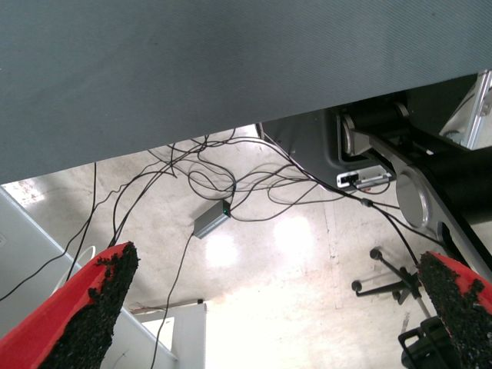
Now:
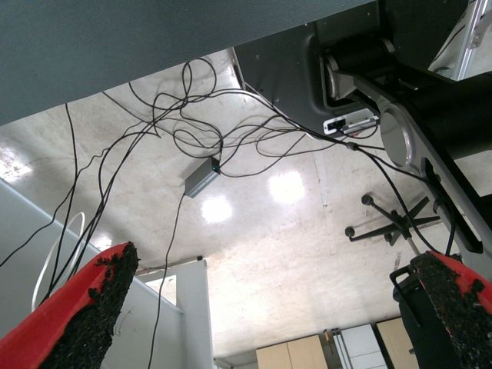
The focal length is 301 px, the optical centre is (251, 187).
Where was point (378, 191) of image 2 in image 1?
[387, 246]
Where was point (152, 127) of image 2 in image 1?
[170, 167]
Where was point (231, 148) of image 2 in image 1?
[243, 193]
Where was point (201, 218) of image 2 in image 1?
[206, 260]
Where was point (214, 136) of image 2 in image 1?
[227, 180]
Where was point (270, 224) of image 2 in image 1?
[276, 272]
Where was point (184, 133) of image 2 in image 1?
[199, 175]
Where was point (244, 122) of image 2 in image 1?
[258, 169]
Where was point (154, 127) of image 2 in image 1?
[171, 168]
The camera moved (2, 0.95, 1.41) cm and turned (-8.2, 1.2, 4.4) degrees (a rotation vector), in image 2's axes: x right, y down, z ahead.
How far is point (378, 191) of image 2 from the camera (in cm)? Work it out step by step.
Match in image 1: (387, 246)
Lens distortion: small
Corrected for the turn = (387, 246) rotated by (8.2, -1.2, -4.4) degrees = (380, 192)
Shift in x = 380 - 378 = 2 px, too small to triangulate
Depth ≈ 184.0 cm
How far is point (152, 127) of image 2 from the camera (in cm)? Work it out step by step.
Match in image 1: (170, 167)
Lens distortion: small
Corrected for the turn = (170, 167) rotated by (8.2, -1.2, -4.4) degrees = (159, 130)
Shift in x = 159 - 152 = 7 px, too small to triangulate
Depth ≈ 123.0 cm
